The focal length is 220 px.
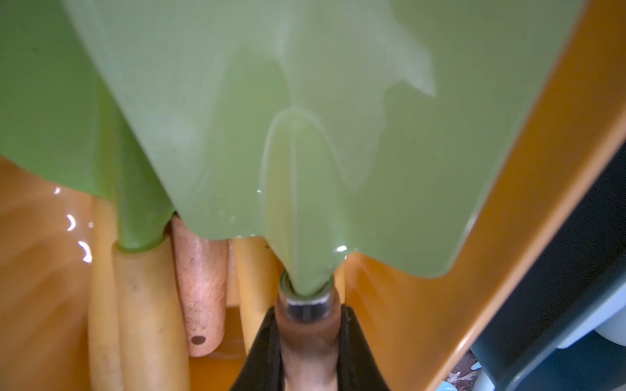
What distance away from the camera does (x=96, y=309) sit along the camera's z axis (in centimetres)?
9.3

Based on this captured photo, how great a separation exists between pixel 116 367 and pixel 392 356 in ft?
0.412

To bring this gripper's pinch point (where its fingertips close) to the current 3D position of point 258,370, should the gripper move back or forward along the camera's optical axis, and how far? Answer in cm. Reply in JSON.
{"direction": "back", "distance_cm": 4.1}

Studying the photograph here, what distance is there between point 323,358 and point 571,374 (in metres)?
0.231

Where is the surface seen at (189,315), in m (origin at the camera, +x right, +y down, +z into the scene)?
(-0.055, 0.051, 0.099)

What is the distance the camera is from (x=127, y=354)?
83 millimetres

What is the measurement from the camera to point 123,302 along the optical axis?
78mm

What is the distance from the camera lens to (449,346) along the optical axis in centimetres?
7.8

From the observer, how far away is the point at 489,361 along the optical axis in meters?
0.118

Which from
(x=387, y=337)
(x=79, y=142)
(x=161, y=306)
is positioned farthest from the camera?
(x=387, y=337)

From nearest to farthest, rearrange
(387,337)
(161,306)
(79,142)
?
(79,142) → (161,306) → (387,337)

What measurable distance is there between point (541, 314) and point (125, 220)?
0.562ft

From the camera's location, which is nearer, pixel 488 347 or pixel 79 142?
pixel 79 142

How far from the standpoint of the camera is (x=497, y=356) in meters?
0.115

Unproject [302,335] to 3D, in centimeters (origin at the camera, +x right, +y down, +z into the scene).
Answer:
(-0.3, 3.8, 6.3)

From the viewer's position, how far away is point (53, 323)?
9.3 cm

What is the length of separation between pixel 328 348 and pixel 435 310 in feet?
0.153

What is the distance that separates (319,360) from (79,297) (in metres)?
0.117

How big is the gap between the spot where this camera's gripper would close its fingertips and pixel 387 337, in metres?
0.041

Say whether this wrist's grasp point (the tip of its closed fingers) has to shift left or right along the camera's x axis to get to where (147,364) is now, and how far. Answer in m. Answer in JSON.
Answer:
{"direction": "left", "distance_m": 0.064}

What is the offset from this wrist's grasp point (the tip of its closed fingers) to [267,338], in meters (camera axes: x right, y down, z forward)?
(-0.013, -0.011, -0.032)

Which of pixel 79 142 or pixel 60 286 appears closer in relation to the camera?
pixel 79 142

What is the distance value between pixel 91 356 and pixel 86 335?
0.54 inches

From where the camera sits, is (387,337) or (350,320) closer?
(350,320)

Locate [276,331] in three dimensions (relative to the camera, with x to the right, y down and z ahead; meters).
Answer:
(-0.011, 0.039, 0.067)

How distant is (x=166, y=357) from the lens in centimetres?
8.7

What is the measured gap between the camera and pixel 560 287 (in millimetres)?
94
